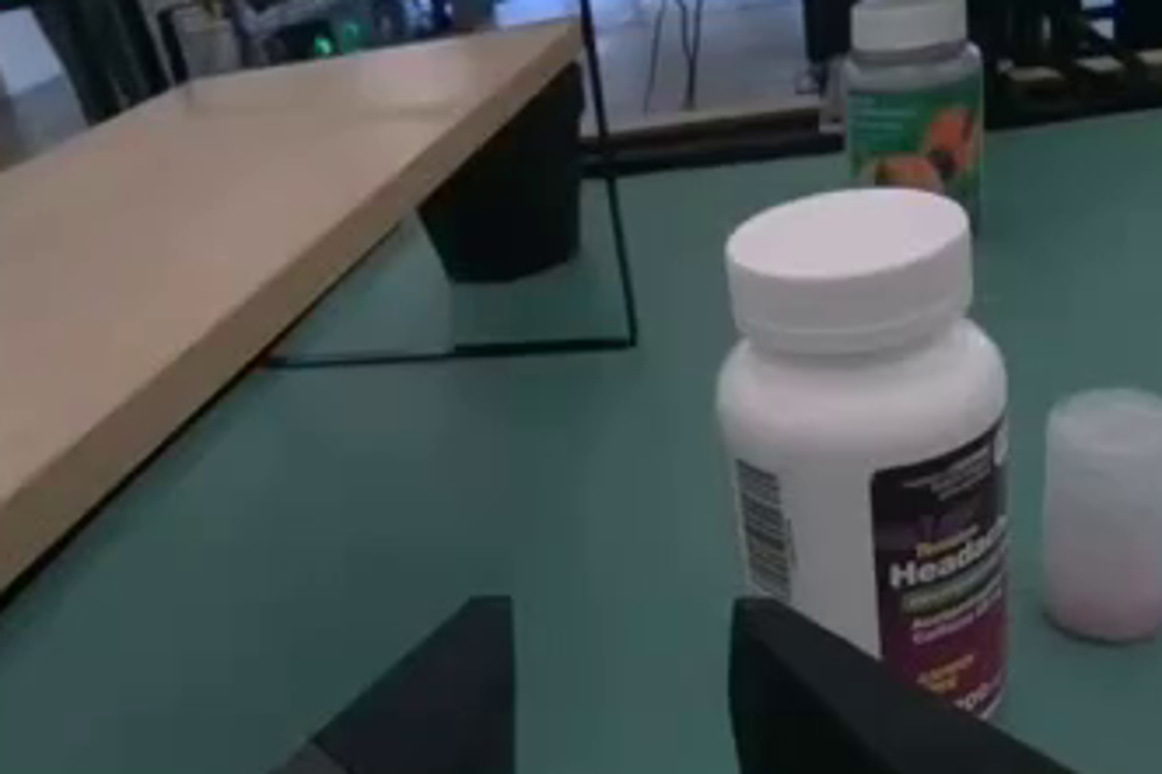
[INFO] the cap @ (848, 264)_width (inches): 1.9
[INFO] the white bottle @ (866, 379) distance from lens (inches): 8.9
